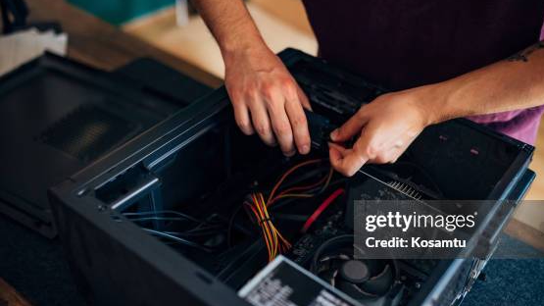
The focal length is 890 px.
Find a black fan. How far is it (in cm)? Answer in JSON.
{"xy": [359, 275], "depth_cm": 86.3}
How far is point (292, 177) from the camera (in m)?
1.033
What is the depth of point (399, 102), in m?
0.935
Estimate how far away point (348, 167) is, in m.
0.914
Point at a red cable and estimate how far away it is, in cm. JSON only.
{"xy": [321, 209], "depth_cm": 97.4}
